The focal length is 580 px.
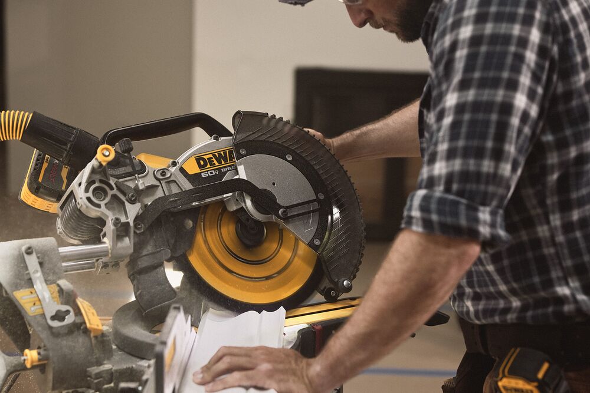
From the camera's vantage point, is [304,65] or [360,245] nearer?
[360,245]

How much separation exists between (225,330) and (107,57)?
9.21ft

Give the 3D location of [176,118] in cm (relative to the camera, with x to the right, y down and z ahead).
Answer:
(-35, -23, 173)

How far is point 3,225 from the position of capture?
2.73 m

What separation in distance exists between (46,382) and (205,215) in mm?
587

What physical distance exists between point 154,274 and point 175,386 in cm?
46

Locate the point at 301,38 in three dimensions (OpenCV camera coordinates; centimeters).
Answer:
(4, -102, 371)

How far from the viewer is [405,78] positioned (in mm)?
4117

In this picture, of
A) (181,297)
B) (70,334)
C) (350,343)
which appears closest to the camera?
(350,343)

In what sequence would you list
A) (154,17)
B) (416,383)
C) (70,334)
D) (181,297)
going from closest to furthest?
(70,334), (181,297), (416,383), (154,17)

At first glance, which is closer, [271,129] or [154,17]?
[271,129]

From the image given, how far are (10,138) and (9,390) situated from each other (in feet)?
2.25

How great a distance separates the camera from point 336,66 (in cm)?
391

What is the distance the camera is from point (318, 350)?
1533mm

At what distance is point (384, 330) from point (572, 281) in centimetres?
33

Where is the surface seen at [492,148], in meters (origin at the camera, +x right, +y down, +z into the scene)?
(0.28, -0.07, 0.83)

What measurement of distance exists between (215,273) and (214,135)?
1.29ft

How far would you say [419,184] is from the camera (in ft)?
2.98

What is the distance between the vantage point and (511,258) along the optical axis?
1020mm

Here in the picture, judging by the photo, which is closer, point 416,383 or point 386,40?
point 416,383

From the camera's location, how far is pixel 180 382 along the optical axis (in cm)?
116

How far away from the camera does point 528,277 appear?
1.01m

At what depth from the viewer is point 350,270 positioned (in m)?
1.66
